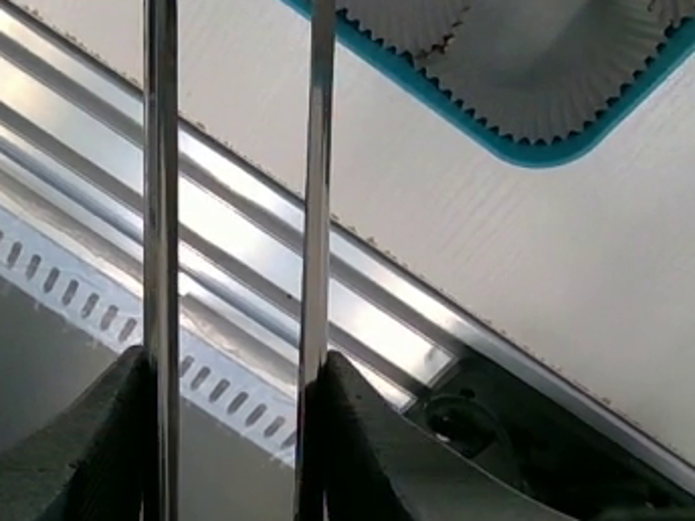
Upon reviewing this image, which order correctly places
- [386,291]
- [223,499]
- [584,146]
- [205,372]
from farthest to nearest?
[223,499] > [205,372] > [386,291] > [584,146]

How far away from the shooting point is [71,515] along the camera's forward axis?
0.234 ft

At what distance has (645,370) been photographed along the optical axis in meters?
0.336

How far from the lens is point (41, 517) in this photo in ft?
0.215

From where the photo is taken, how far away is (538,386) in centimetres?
35.1

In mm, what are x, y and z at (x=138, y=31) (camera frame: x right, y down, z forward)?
(-82, -90, 302)

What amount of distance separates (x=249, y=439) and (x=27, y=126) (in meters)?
0.188

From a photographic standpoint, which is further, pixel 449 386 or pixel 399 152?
pixel 449 386

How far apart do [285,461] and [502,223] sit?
17.3 centimetres

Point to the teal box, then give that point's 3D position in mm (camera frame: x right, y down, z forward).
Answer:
[566, 144], at (65, -35, 248)

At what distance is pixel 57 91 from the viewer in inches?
12.67

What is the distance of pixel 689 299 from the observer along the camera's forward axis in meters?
0.316

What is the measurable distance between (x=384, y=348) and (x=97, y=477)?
274mm

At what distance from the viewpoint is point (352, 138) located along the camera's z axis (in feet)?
1.012

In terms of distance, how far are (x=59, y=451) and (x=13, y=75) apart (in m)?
0.277

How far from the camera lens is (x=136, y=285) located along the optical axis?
36.4 centimetres

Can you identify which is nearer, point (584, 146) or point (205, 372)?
point (584, 146)

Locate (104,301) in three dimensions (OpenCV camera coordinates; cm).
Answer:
(-11.8, 2.0, 37.4)
